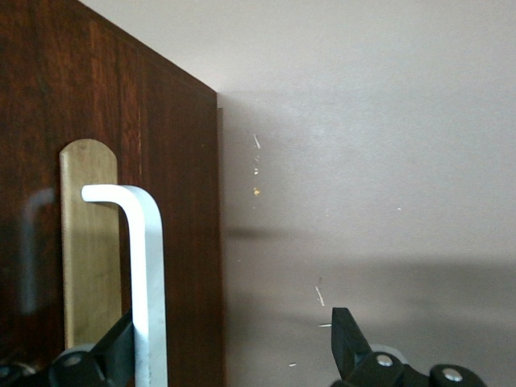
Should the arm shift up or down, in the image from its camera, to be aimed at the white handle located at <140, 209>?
Should be up.
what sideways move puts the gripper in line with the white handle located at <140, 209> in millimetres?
For the white handle located at <140, 209>: 39 millimetres left.
